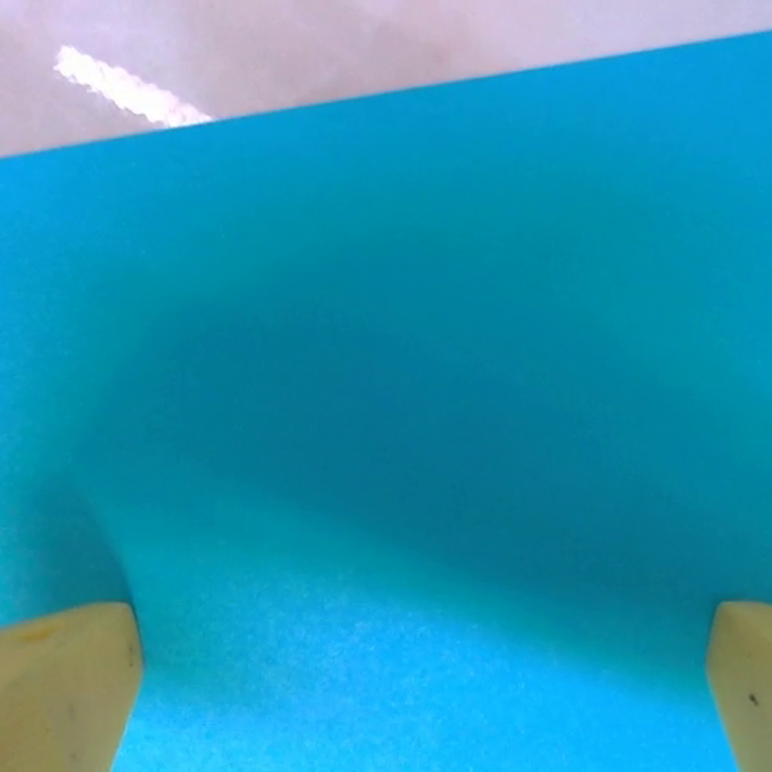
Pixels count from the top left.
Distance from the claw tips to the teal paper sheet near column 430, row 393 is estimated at 37 millimeters.
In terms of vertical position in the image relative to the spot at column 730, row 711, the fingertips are further up.
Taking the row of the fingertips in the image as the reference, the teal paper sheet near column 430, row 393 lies above it.
